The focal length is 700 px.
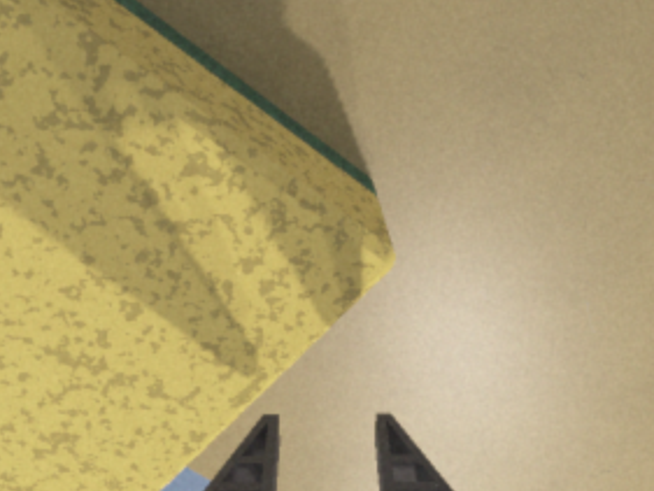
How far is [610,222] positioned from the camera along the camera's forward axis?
14.1 centimetres

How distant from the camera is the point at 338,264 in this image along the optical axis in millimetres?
109

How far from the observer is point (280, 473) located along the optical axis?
17.4 centimetres

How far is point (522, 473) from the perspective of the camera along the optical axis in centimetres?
18.2

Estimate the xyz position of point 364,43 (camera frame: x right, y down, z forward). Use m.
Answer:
(0.006, -0.033, 0.118)

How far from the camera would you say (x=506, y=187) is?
135 millimetres

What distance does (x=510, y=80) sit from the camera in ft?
0.406

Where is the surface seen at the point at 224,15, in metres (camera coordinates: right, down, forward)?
(-0.016, -0.036, 0.114)

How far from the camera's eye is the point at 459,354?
6.20 inches

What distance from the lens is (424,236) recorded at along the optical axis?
139 mm

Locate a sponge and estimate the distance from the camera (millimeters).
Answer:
[40, 273], 105 millimeters
